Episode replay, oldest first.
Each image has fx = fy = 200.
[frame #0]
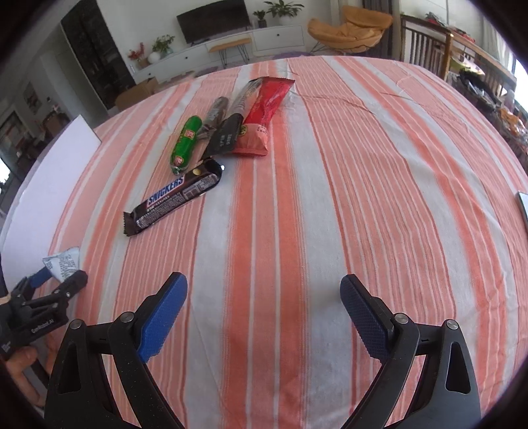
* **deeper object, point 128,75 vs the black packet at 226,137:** point 128,75
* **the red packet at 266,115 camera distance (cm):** 19.2
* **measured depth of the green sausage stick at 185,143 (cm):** 20.3
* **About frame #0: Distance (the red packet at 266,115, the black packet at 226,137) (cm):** 5.0
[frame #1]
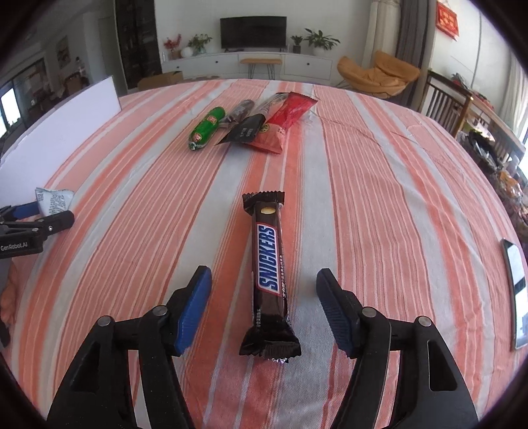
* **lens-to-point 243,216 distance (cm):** 15.6
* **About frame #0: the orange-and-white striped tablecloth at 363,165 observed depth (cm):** 16.0
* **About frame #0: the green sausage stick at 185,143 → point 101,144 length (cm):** 33.8
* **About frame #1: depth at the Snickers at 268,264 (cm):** 11.0
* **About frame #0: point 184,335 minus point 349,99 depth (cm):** -10.0
